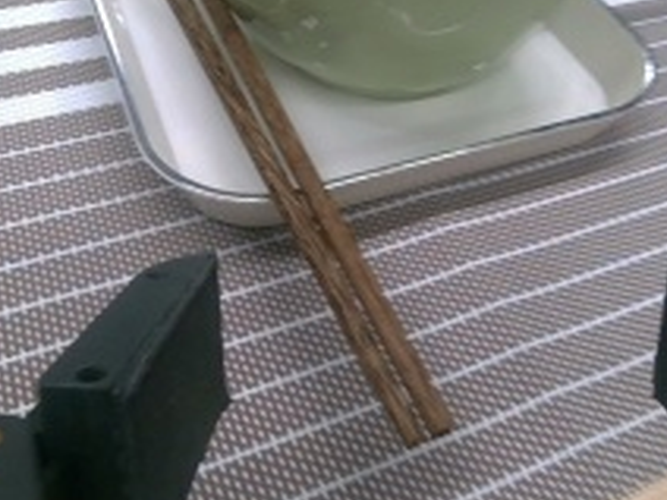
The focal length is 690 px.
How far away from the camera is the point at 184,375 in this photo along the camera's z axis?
84mm

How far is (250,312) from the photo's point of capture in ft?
0.53

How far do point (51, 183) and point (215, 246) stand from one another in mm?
48

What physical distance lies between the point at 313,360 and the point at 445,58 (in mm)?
87

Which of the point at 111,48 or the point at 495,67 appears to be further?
the point at 495,67

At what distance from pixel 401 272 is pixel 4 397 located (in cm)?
9.2

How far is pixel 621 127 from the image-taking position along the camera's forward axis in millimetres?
208

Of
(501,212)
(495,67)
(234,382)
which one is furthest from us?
(495,67)

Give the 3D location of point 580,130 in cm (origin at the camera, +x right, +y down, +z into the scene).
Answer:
(6.9, -3.3, 18.8)

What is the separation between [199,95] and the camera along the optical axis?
0.20 metres

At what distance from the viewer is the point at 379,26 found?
0.546 feet

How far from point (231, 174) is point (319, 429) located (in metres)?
0.07

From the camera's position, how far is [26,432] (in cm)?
6.8

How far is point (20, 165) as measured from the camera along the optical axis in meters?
0.18

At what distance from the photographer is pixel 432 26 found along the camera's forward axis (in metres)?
0.17

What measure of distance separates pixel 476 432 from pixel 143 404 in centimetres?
9.3

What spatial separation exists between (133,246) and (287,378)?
0.172 ft

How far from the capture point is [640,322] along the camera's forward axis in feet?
0.54

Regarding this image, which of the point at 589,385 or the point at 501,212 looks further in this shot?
the point at 501,212

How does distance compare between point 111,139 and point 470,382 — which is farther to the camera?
point 111,139

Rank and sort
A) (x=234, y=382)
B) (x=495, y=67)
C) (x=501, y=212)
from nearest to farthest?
(x=234, y=382) < (x=501, y=212) < (x=495, y=67)

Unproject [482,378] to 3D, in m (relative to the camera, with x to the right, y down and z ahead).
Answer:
(0.034, 0.029, 0.153)

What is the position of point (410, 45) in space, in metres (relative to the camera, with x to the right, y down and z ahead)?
(0.020, -0.052, 0.174)
